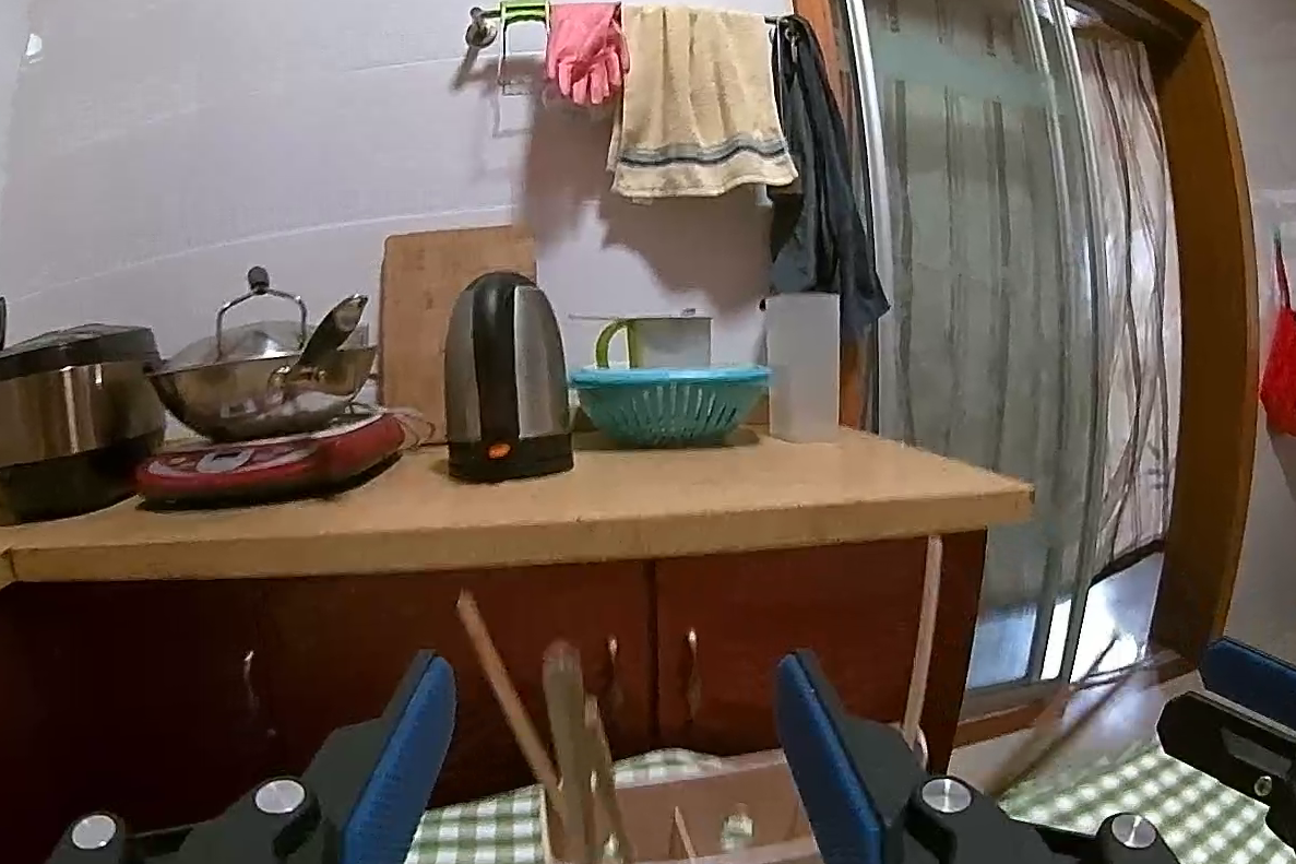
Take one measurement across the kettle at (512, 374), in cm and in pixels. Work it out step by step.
Actual size ≈ 13.9 cm
Edge pixels: (444, 379), (565, 371)
Size in the image = √((565 − 444)² + (379 − 371)²) = 121 px
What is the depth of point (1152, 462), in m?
1.622
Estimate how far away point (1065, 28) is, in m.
1.127
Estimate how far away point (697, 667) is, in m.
0.636
